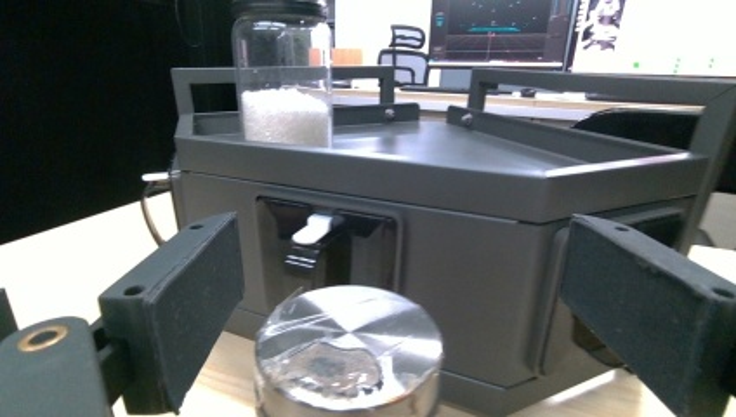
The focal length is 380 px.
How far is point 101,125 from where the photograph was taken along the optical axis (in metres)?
1.306

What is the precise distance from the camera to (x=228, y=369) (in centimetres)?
21.6

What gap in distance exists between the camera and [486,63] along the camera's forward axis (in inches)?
70.29

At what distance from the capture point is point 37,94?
112.2 centimetres

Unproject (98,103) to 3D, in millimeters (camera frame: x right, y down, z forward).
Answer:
(-921, -359, 1283)

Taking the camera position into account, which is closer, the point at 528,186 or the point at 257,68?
the point at 528,186

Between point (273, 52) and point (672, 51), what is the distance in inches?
71.25

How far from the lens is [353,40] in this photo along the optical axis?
11.957ft

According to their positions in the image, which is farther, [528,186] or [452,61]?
[452,61]

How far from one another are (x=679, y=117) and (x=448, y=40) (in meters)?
1.243

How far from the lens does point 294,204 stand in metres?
0.203

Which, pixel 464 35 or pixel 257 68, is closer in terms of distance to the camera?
pixel 257 68

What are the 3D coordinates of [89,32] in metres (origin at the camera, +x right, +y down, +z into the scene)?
(-0.912, -0.578, 1.230)

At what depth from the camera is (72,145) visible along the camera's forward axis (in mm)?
1228

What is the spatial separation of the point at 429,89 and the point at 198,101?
39.12 inches

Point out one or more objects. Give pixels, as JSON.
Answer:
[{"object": "dark grey tray", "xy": [452, 164]}, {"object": "shiny metal lid", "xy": [348, 350]}]

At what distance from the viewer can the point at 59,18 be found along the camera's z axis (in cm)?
115.2

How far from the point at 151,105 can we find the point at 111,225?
1.286m
